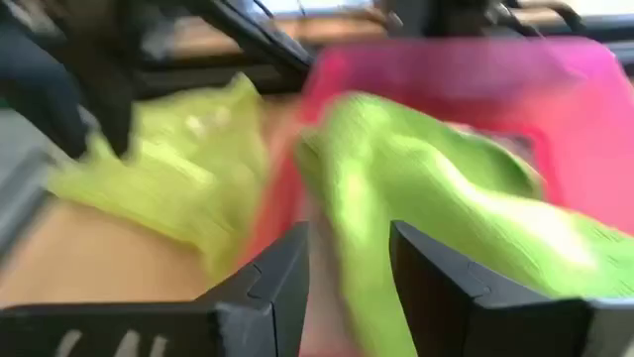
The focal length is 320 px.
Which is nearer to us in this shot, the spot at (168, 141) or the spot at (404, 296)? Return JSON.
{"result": "spot at (404, 296)"}
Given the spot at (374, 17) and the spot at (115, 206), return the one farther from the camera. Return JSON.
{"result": "spot at (374, 17)"}
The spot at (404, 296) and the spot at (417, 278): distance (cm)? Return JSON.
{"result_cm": 1.2}
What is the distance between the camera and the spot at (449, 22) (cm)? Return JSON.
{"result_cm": 27.0}
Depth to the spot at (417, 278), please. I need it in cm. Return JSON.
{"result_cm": 8.1}
